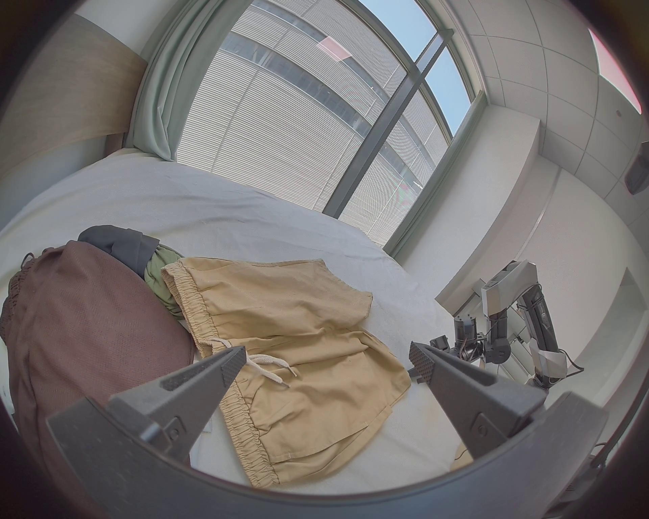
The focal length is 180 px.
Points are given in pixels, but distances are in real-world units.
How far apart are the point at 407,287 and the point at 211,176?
1262 mm

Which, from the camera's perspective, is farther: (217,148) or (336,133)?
(336,133)

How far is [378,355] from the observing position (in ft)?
1.157

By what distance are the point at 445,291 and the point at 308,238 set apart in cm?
189.8

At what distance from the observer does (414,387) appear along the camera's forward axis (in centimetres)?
32.7

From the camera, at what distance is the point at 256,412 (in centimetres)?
15.4

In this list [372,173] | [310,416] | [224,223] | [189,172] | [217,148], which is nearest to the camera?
[310,416]

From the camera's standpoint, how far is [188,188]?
53.5 centimetres

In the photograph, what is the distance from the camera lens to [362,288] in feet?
2.038

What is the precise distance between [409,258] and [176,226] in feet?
7.196

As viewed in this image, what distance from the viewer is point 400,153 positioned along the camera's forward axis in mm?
1456

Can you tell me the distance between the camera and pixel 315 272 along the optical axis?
0.531m

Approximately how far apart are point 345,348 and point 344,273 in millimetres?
361

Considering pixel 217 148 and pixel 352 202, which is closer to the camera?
pixel 217 148

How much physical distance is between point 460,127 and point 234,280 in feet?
8.720

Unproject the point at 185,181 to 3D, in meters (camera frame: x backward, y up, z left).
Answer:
(-0.567, 0.323, 0.578)

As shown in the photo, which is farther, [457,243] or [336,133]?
[457,243]

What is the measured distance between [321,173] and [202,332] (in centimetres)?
140.7

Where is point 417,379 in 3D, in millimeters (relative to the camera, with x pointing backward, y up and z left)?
(-345, -296, -229)

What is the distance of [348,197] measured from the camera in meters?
1.503

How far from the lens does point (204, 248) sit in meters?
0.349

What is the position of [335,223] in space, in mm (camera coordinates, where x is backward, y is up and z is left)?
(-1371, 290, -90)

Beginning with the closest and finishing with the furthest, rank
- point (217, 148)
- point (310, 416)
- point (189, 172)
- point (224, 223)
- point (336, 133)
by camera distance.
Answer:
point (310, 416) < point (224, 223) < point (189, 172) < point (217, 148) < point (336, 133)
